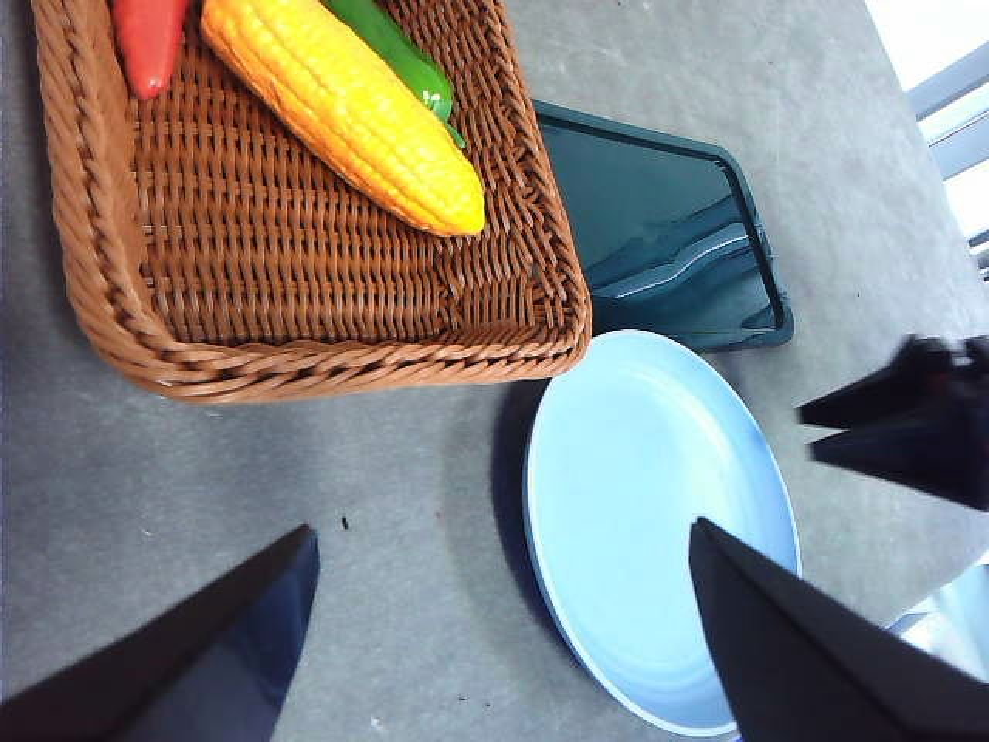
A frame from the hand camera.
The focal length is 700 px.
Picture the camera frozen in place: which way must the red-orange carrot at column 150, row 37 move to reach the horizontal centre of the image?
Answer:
Right.
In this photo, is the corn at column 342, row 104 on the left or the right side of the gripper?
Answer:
Left.
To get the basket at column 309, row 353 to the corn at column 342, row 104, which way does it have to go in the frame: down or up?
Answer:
Up.
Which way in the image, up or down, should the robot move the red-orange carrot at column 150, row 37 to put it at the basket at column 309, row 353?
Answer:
Down.
